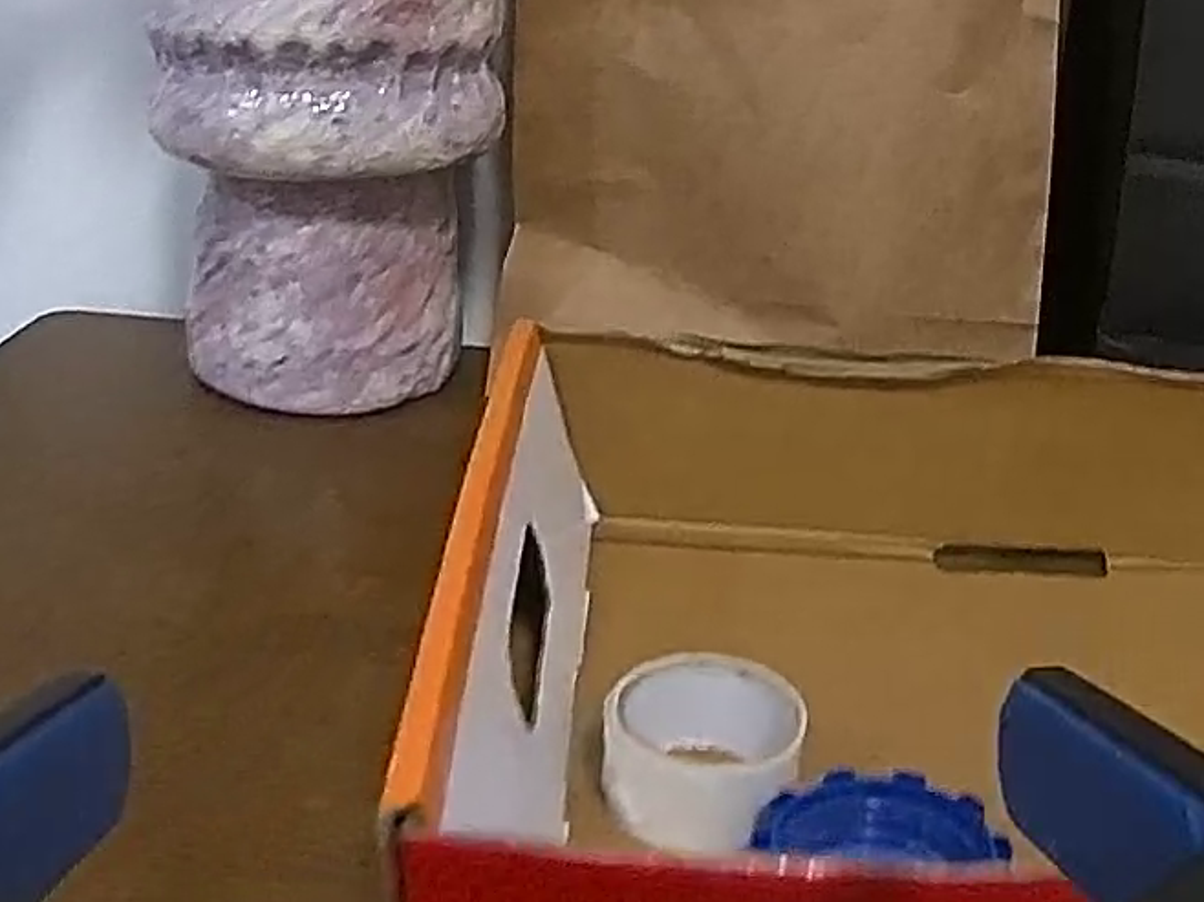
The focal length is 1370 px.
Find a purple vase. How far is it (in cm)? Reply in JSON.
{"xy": [324, 28], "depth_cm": 45.1}
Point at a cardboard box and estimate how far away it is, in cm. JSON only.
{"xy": [924, 540], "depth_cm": 43.3}
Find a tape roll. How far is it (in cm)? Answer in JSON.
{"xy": [701, 729], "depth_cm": 32.1}
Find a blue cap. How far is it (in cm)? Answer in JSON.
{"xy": [895, 820], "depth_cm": 27.7}
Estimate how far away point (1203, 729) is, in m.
0.346
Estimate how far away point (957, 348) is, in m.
0.505
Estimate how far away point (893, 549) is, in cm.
43.3
